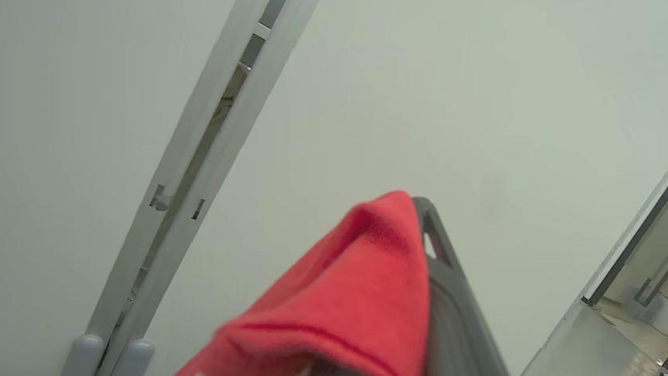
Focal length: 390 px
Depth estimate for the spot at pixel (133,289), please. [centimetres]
66.4 centimetres
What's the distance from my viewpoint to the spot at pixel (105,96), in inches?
20.7 inches
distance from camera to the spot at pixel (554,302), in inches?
37.9 inches
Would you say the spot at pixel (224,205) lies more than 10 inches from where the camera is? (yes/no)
yes
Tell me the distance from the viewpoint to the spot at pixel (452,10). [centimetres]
56.7 centimetres
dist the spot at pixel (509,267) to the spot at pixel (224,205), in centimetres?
63.3 centimetres
